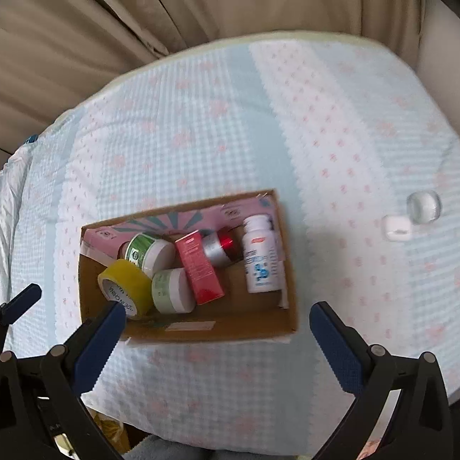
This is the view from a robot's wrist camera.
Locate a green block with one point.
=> This photo doesn't show any green block.
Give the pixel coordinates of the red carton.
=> (200, 270)
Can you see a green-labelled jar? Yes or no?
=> yes
